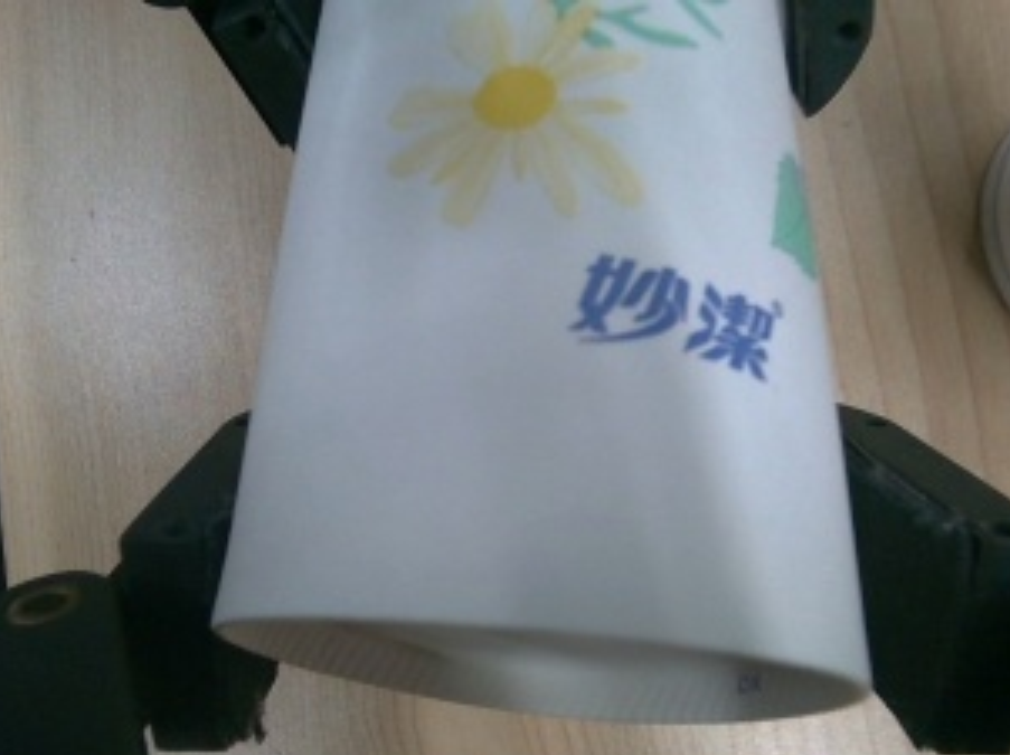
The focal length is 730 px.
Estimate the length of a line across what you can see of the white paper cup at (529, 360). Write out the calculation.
Actual span ≈ 5.0 cm
Opposite edges: (263, 360), (827, 360)
Span in the image = 827 - 263 = 564 px
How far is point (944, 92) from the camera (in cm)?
16.7
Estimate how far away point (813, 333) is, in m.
0.064
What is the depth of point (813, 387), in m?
0.063
